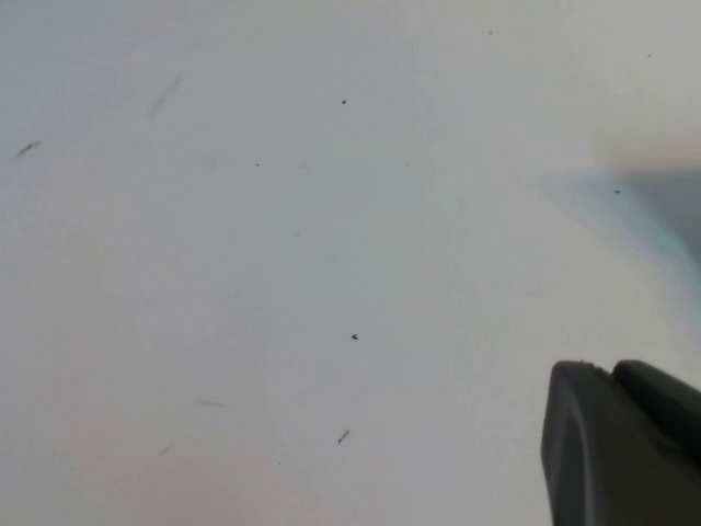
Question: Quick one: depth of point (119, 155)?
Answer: Roughly 424 mm

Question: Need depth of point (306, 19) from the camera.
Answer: Roughly 569 mm

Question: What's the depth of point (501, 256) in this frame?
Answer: Roughly 339 mm

